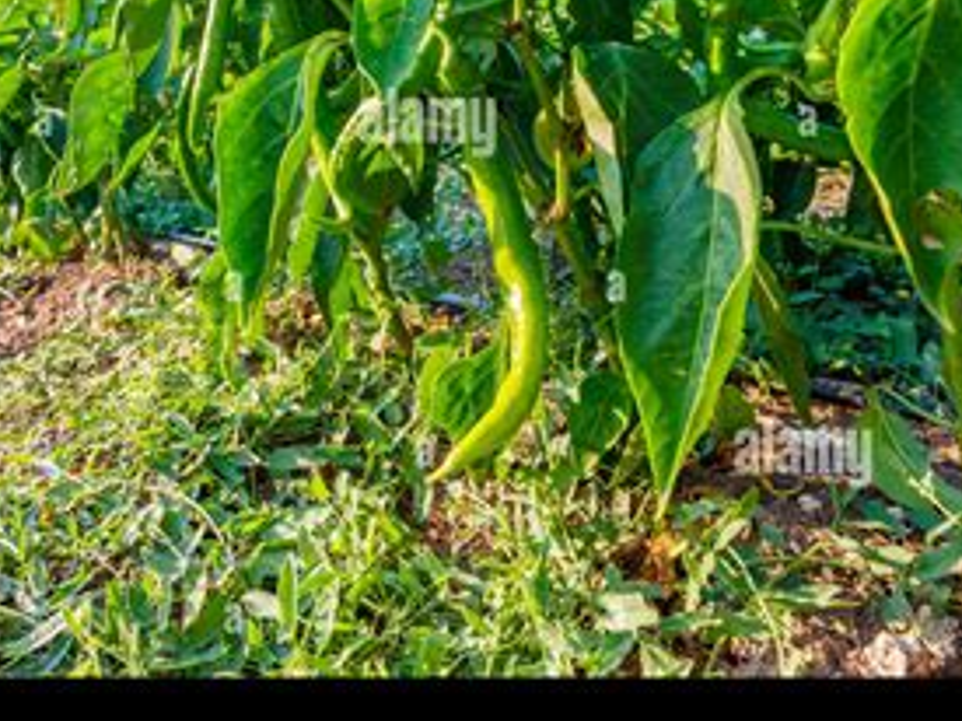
Camera-wise, the green leaf at pixel (942, 85) or the long green chili pepper at pixel (512, 292), which is closer?
=> The green leaf
I'd like to know the distance between the long green chili pepper at pixel (512, 292) and the green leaf at pixel (942, 85). (in m)
=> Around 0.183 m
